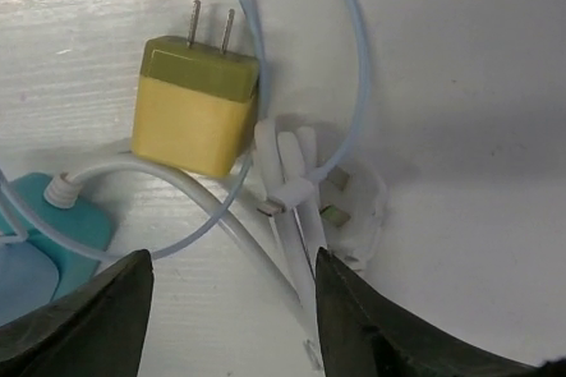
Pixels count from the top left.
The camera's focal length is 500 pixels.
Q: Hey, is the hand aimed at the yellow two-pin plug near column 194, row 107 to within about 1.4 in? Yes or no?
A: yes
